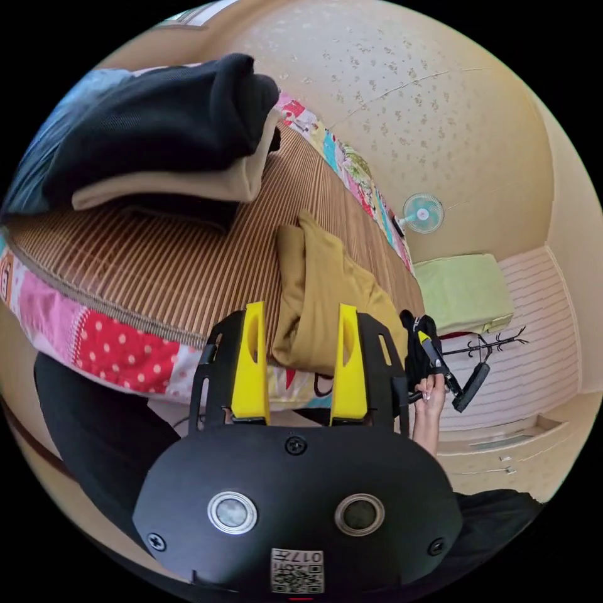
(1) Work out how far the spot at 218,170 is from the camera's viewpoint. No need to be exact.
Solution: About 127 millimetres.
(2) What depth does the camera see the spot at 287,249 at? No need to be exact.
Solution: About 285 millimetres.
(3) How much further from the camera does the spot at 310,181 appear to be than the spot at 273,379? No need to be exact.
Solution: About 233 millimetres.
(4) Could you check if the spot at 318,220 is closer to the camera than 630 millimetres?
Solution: Yes.
